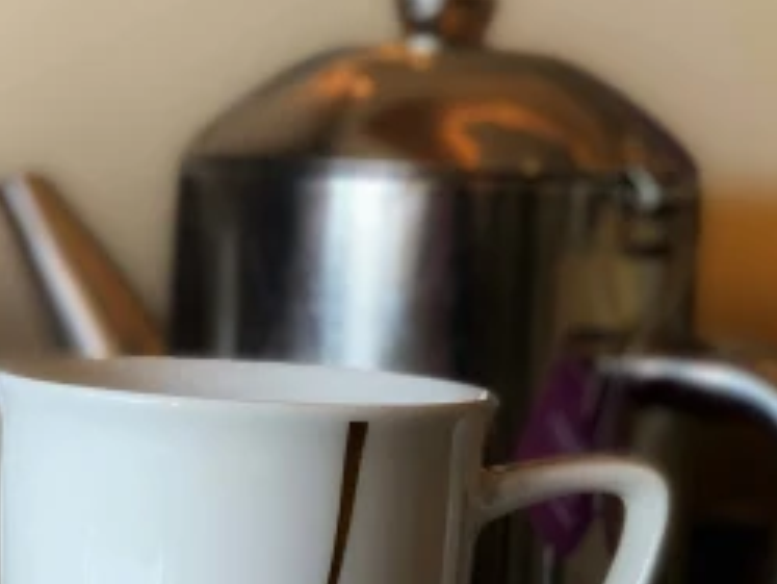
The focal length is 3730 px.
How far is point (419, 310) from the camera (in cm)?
67.1
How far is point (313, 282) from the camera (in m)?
0.681
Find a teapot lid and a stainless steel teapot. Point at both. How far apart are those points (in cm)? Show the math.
Teapot lid: at (450, 107), depth ≈ 68.6 cm
Stainless steel teapot: at (535, 320), depth ≈ 67.1 cm
Gap across the image ≈ 4.2 cm
Depth gap = 68.6 - 67.1 = 1.5 cm
Distance = √(gap across the image² + depth gap²) = √(4.2² + 1.5²) = 4.5 cm
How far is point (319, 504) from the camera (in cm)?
50.7
